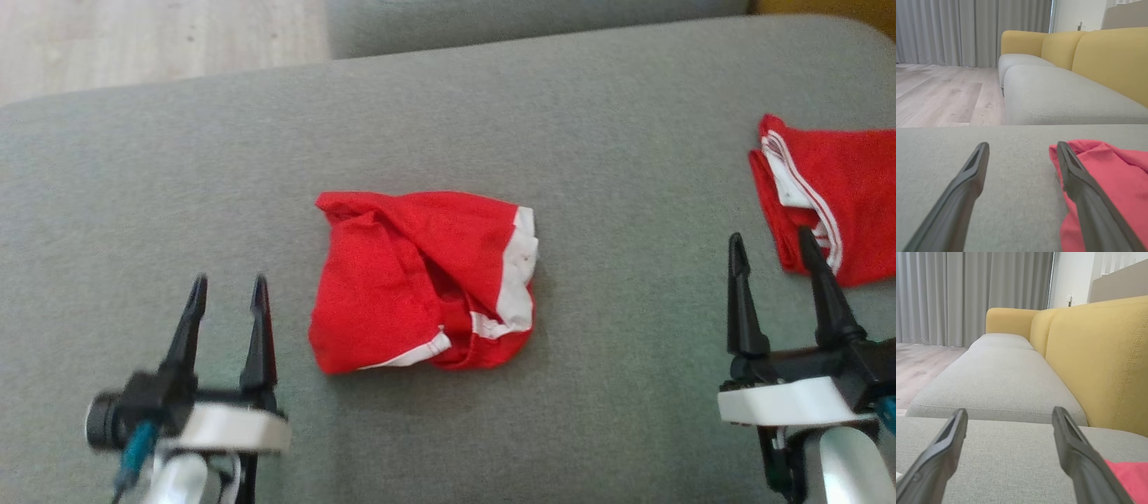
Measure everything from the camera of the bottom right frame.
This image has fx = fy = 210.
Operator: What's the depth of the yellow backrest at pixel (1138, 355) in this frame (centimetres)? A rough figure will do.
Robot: about 54 centimeters
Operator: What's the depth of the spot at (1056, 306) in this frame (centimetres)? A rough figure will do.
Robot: about 286 centimeters
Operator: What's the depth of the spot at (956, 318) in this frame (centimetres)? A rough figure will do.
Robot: about 350 centimeters
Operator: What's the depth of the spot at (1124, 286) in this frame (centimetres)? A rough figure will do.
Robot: about 121 centimeters
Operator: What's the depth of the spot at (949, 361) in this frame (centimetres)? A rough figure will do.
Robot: about 252 centimeters
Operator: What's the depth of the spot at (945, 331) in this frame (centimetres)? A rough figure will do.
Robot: about 356 centimeters
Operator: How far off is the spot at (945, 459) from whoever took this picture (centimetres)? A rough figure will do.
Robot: about 8 centimeters
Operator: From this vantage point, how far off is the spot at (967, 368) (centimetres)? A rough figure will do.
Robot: about 87 centimeters
